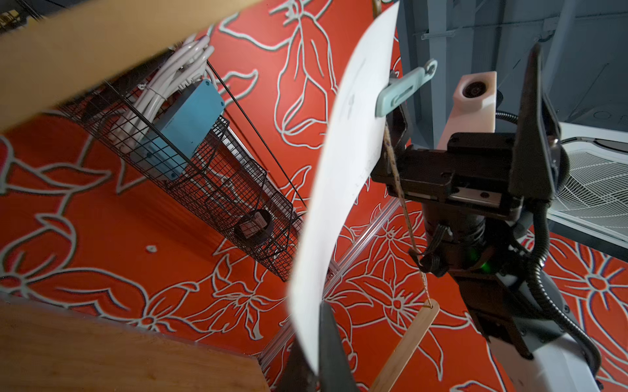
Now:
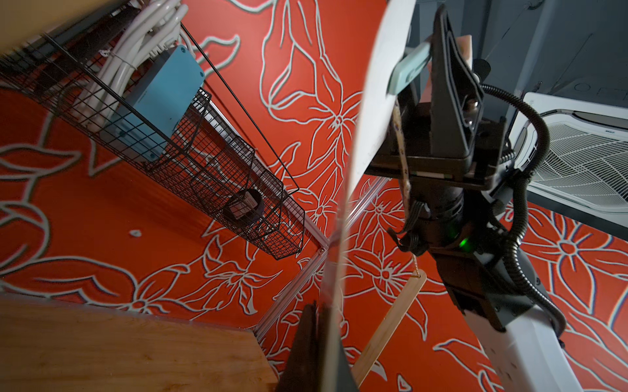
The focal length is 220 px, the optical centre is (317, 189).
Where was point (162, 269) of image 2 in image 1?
[172, 286]
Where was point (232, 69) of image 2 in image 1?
[250, 99]
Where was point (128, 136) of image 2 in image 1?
[154, 157]
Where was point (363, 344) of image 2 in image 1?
[372, 378]
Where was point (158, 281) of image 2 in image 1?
[168, 298]
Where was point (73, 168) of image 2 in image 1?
[103, 185]
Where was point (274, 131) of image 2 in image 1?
[286, 155]
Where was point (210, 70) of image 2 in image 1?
[230, 100]
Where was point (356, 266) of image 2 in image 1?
[366, 293]
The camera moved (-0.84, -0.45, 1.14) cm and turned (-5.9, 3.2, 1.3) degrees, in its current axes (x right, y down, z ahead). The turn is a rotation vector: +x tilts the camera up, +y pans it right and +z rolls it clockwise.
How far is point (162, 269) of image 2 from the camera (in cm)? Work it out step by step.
Match in image 1: (172, 286)
Lens distortion: small
Without the rotation = (172, 286) rotated by (5.9, -3.2, -1.3) degrees = (162, 266)
Parallax in y = 266 - 269 = -3 px, too small to triangulate
Depth by eye ~ 49.3 cm
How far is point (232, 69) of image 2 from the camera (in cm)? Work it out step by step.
Match in image 1: (250, 99)
Lens distortion: small, but non-square pixels can throw off triangulation
Depth by eye ~ 41.3 cm
